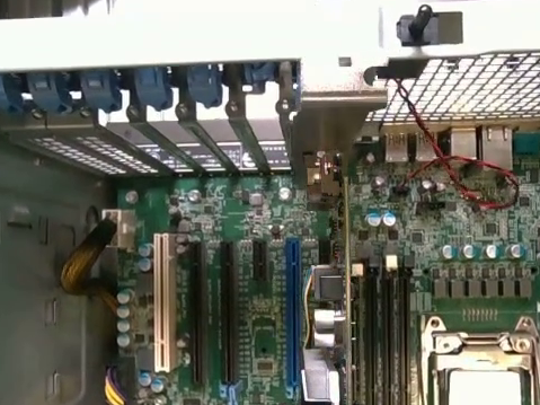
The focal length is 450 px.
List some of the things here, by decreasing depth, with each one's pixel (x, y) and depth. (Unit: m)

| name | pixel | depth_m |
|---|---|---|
| black memory slot | [198, 299] | 0.281 |
| black memory slot | [228, 251] | 0.279 |
| blue expansion slot | [293, 275] | 0.279 |
| black expansion slot | [260, 264] | 0.277 |
| black yellow cable bundle | [76, 280] | 0.225 |
| blue plastic clip | [257, 76] | 0.168 |
| blue plastic clip | [50, 93] | 0.168 |
| blue plastic clip | [100, 89] | 0.167 |
| blue plastic clip | [152, 87] | 0.165 |
| blue plastic clip | [204, 85] | 0.164 |

